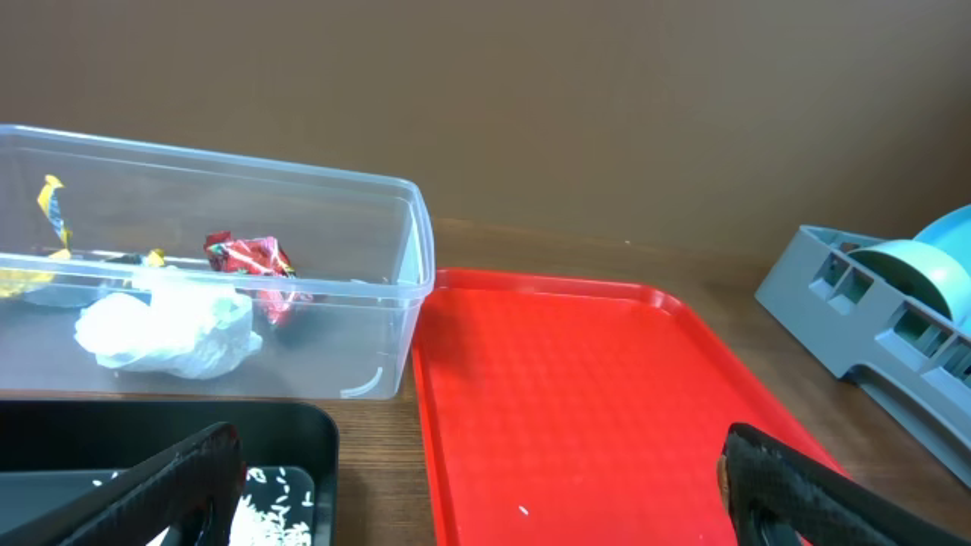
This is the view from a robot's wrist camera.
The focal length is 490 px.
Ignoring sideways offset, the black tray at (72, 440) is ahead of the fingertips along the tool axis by 10.7cm.
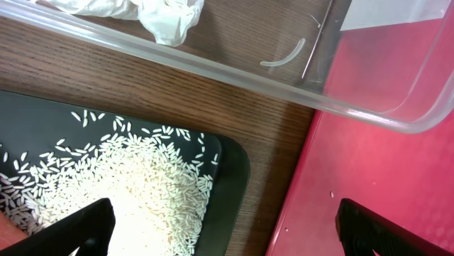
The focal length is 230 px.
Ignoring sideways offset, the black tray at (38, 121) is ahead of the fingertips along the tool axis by 6.2cm.
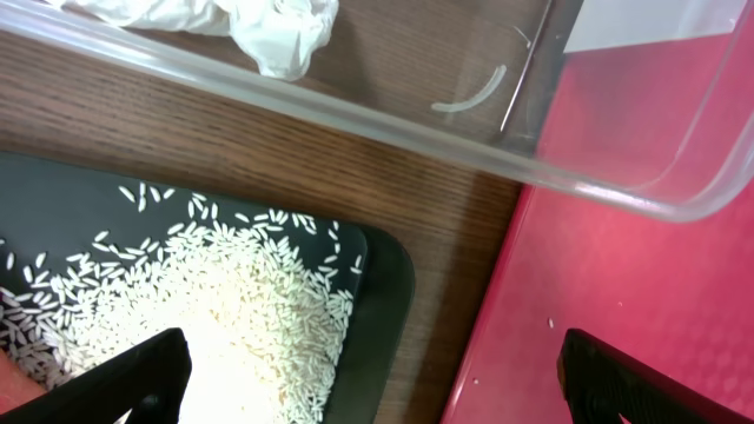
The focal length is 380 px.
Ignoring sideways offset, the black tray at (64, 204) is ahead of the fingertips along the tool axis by 6.2cm.
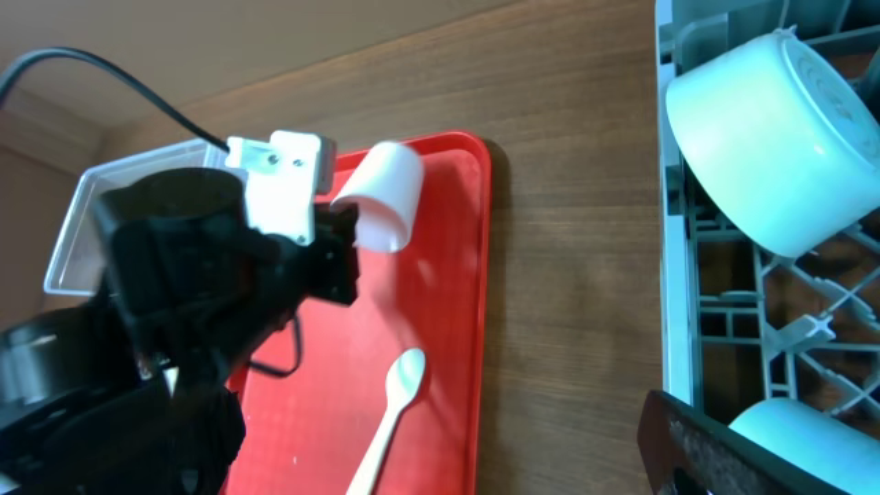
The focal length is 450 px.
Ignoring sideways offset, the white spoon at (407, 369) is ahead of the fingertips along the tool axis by 23.6cm.
